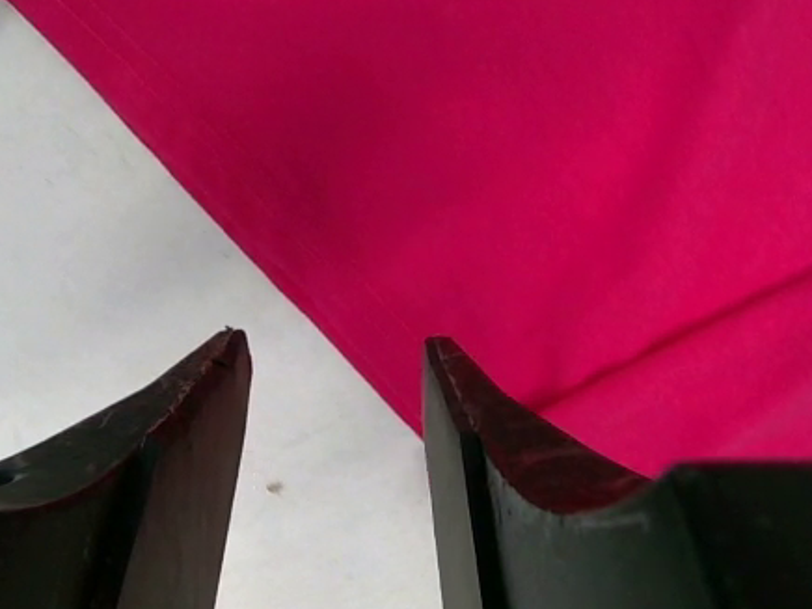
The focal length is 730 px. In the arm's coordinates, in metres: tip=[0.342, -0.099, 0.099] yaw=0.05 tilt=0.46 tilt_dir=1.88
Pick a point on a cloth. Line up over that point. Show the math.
Cloth: at (593, 99)
Where the gripper would land: (379, 204)
Gap right in the picture ≈ 0.061 m
Gap up in the picture ≈ 0.034 m
Picture right, in the arm's axes = (cos(yaw), sin(yaw)) = (cos(0.05), sin(0.05)) = (0.999, 0.050)
Picture up, in the arm's axes = (-sin(yaw), cos(yaw)) = (-0.050, 0.999)
Move = gap right × picture right + gap up × picture up = 0.061 × (0.999, 0.050) + 0.034 × (-0.050, 0.999) = (0.059, 0.037) m
New position = tip + move = (0.342, -0.099) + (0.059, 0.037) = (0.401, -0.062) m
Length of the move = √(0.059² + 0.037²) = 0.070 m
Lined up before moving (within 0.02 m)? 0.070 ≥ 0.02, so no
